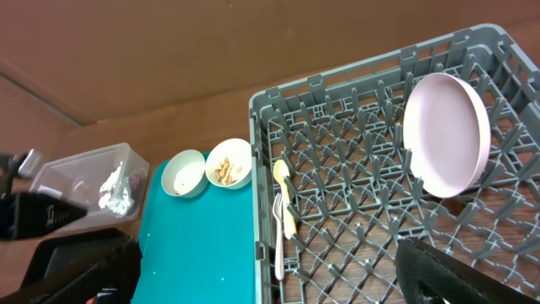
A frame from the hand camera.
Is the fork at (278, 241) at a distance of less than 300 mm from the tips of the gripper fingers?
Answer: No.
